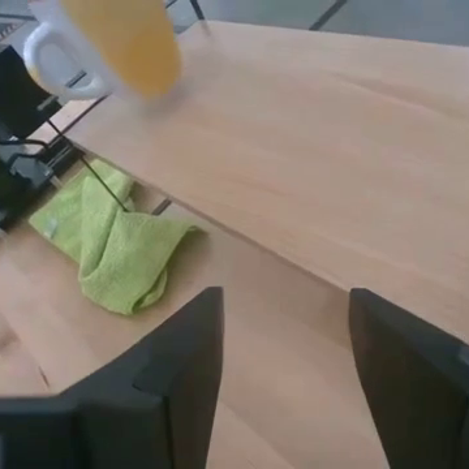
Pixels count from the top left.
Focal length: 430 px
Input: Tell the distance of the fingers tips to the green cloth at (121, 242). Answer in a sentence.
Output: Right now, the green cloth at (121, 242) is 39.7 cm from the gripper tips.
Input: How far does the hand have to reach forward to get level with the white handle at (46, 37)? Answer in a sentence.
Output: Along the tool axis, the white handle at (46, 37) sits beyond the tool tip by 23.2 cm.
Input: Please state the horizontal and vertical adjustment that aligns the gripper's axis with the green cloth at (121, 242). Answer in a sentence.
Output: In the end effector's frame, pointing the fingers straight at the green cloth at (121, 242) calls for a shift of 15.9 cm to the left and 12.0 cm down.
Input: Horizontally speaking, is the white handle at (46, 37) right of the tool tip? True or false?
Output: False.
